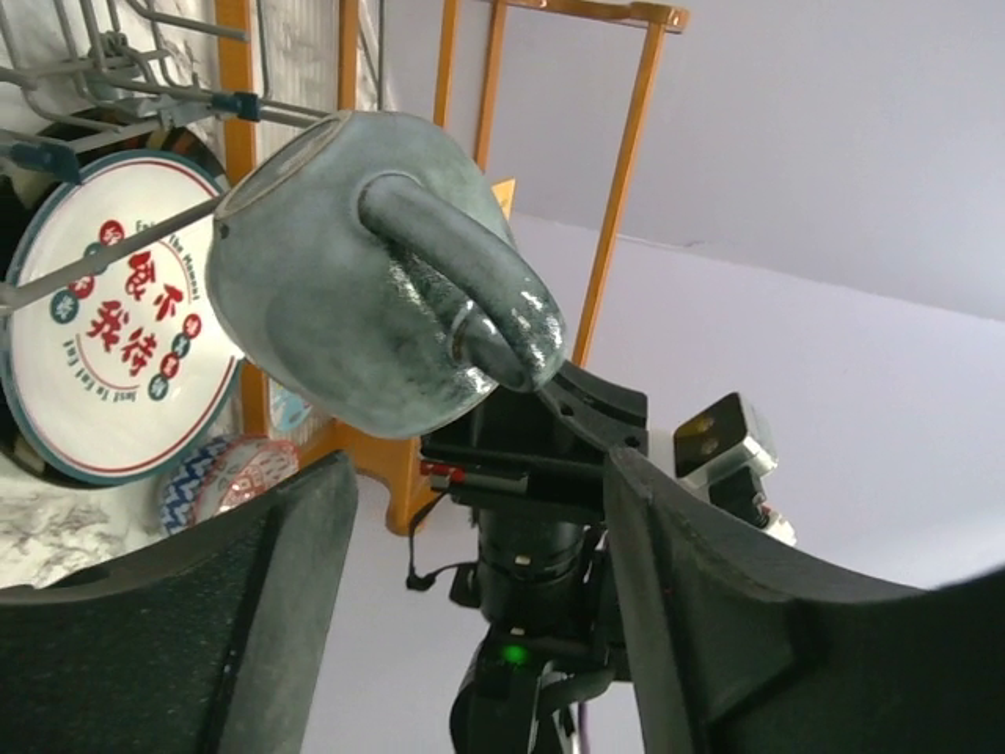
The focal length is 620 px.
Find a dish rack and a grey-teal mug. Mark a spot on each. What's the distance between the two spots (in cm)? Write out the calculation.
Dish rack: at (154, 79), depth ~ 31.3 cm
Grey-teal mug: at (368, 278), depth ~ 16.1 cm
Gap in the image plane ~ 19.4 cm
Depth gap = 31.3 - 16.1 = 15.2 cm
Total distance = sqrt(gap in the image plane**2 + depth gap**2) = sqrt(19.4**2 + 15.2**2) = 24.6 cm
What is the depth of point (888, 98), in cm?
56.3
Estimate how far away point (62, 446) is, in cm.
32.9
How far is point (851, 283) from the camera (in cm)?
82.5
